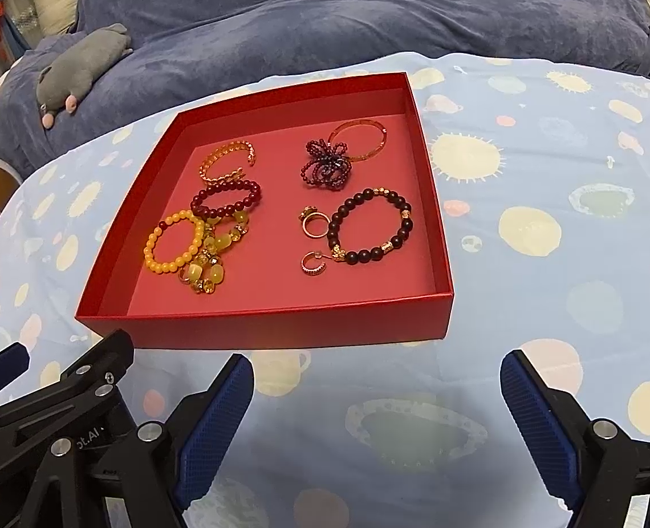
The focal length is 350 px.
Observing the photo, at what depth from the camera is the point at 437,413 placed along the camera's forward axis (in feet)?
0.544

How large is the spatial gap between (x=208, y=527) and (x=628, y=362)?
0.868 feet

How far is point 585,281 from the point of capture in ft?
0.601

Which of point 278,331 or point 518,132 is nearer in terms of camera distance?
point 278,331

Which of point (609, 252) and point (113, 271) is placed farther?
point (113, 271)

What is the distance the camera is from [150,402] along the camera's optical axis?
0.672ft

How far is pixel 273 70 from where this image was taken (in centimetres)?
76.6

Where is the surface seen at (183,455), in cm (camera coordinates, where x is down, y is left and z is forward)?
(4.0, 3.2, 6.4)

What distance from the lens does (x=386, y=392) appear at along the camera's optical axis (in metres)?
0.179

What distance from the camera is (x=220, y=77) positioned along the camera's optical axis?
2.553 feet

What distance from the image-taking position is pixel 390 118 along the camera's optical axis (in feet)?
1.048

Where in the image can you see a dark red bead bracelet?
(228,199)

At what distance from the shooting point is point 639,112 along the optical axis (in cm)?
27.1

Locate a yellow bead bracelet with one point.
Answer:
(174, 242)

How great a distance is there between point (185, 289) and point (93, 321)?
0.077m

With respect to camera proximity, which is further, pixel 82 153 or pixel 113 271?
pixel 82 153

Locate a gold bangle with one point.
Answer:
[228, 162]

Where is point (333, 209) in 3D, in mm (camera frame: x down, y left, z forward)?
(-41, -6, 264)

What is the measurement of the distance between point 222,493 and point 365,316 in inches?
5.16

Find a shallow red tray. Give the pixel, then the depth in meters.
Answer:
(273, 324), 0.176 meters

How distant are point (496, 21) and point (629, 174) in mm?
687
